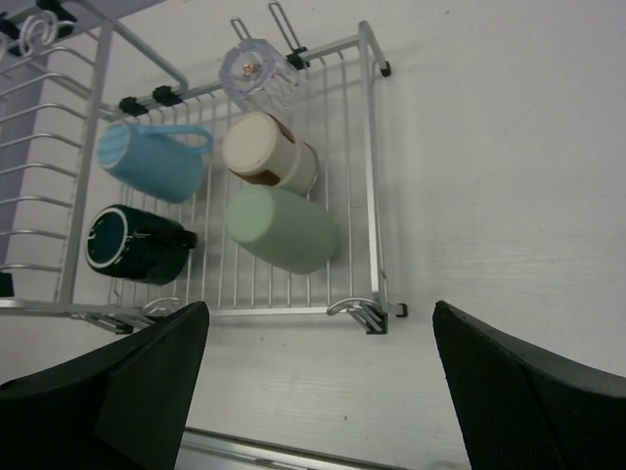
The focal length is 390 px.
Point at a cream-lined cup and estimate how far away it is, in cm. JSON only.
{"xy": [261, 151], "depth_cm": 35.7}
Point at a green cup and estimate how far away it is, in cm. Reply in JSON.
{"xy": [272, 222], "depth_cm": 31.9}
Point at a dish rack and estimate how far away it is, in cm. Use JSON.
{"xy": [238, 284], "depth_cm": 49.6}
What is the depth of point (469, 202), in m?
0.400
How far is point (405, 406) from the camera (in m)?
0.393
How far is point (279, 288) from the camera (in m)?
0.470
